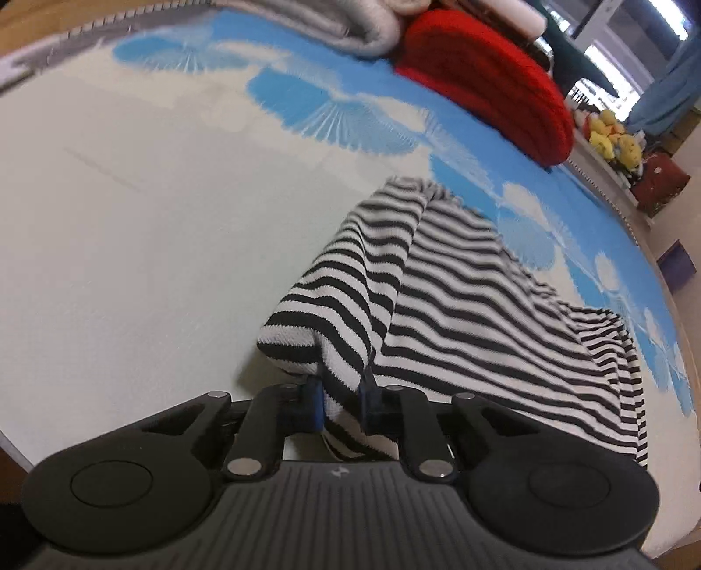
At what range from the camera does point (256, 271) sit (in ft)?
0.740

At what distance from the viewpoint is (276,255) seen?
0.240 metres

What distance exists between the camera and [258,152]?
0.295 m

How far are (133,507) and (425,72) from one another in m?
0.912

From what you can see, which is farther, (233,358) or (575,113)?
(575,113)

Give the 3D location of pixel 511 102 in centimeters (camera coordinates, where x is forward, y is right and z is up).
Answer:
(66.2, 44.1, 49.5)

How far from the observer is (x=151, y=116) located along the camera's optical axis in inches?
10.51

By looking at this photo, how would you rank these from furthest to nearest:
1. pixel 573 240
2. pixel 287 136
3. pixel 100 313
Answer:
pixel 573 240 → pixel 287 136 → pixel 100 313

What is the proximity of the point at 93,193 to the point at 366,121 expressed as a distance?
36.3cm

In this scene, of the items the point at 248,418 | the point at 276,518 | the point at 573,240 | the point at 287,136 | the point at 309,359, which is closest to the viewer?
the point at 276,518

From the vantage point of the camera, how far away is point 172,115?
0.917 feet

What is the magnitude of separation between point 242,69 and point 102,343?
0.438 meters

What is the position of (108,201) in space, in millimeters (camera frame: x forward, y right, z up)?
(203, -186, 72)

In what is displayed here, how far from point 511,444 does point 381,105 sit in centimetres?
54.5

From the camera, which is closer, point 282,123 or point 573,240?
point 282,123

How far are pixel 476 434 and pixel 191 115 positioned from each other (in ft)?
1.228

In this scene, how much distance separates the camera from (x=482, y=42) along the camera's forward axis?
1.811 feet

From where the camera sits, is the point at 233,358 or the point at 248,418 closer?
the point at 248,418

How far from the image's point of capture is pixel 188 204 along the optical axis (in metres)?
0.232

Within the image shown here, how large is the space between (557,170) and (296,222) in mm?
1032

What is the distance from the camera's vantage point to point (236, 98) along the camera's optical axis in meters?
0.338

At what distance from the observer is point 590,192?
96.7 cm

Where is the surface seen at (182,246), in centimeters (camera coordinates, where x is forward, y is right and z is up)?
(21.2, -11.4, 3.3)
